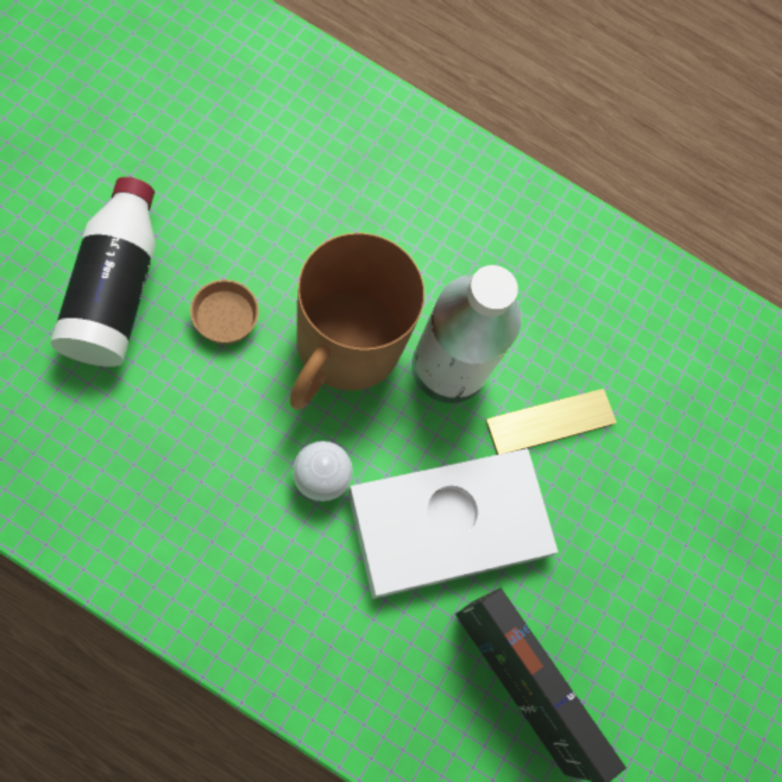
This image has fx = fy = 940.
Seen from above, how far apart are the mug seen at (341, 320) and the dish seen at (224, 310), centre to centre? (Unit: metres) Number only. 0.10
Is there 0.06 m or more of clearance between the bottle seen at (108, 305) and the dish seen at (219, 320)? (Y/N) N
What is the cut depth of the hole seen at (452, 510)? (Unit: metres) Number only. 0.01
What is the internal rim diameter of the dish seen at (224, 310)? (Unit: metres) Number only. 0.05
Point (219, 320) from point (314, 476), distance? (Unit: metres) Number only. 0.15
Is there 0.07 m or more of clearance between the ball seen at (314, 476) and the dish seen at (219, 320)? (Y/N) Y
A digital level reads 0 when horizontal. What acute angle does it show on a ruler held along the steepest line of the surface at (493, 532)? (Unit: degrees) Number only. 0
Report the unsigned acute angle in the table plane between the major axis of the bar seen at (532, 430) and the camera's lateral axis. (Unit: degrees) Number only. 17
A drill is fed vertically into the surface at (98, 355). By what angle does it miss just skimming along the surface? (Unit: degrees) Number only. 0
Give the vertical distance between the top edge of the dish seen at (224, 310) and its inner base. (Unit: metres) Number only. 0.01
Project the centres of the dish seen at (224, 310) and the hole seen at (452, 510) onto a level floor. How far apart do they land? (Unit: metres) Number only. 0.23
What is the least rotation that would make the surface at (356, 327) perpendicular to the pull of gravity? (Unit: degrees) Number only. 0
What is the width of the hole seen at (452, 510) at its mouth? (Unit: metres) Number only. 0.04
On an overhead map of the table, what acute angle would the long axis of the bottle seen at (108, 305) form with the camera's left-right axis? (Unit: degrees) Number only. 81
